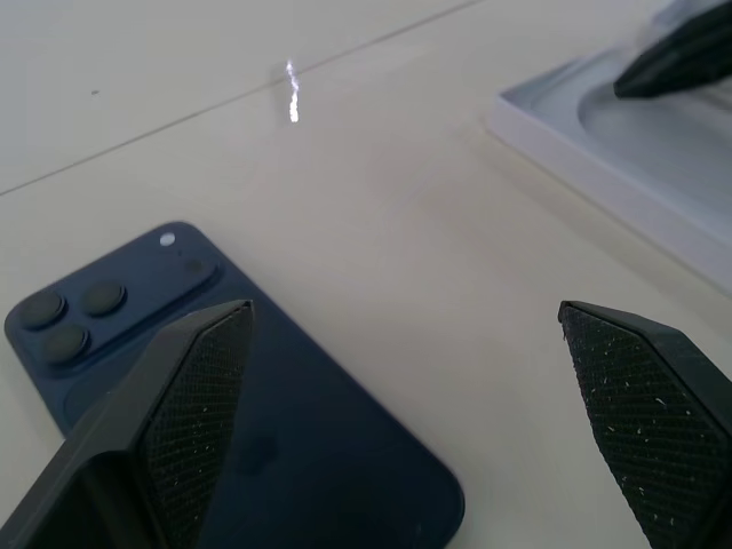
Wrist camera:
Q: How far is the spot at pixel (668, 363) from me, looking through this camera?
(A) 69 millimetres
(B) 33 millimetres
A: (A) 69 millimetres
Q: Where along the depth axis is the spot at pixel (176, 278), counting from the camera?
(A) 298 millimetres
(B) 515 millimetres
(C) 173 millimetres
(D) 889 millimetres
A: (C) 173 millimetres
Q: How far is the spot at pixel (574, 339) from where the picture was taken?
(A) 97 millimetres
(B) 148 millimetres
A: (A) 97 millimetres
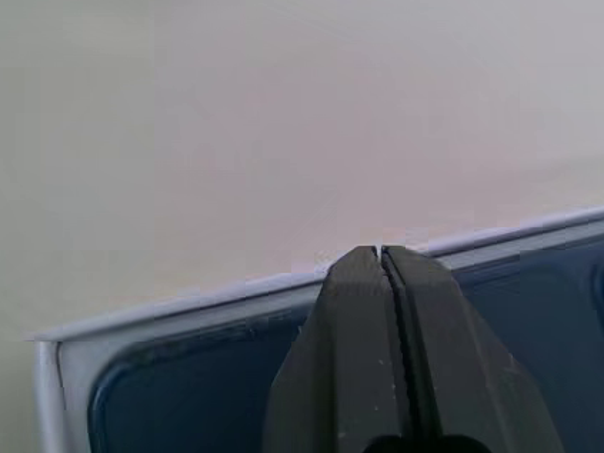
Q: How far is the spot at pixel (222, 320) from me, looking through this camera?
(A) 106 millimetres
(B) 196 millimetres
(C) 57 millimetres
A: (A) 106 millimetres
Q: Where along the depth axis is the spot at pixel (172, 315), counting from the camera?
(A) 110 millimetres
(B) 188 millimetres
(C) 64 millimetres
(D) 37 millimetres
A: (A) 110 millimetres
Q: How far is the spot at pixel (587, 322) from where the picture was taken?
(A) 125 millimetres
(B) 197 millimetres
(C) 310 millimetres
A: (A) 125 millimetres
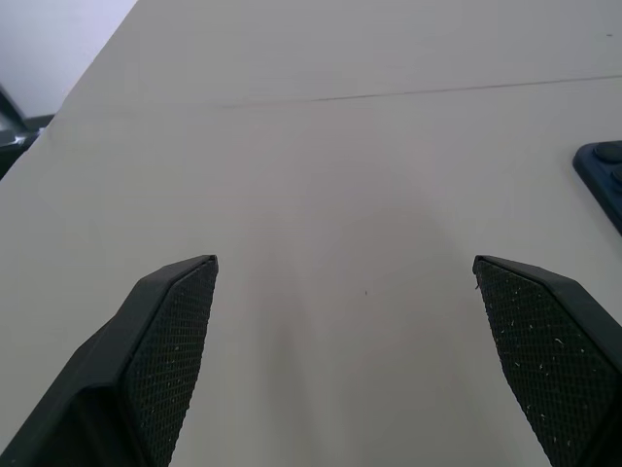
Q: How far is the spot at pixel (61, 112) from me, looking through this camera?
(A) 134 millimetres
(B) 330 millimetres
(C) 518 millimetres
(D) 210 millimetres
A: (B) 330 millimetres
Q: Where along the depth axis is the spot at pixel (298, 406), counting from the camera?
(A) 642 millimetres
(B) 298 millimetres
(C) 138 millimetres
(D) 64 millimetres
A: (C) 138 millimetres
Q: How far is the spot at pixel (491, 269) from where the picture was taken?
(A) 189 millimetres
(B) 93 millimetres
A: (B) 93 millimetres
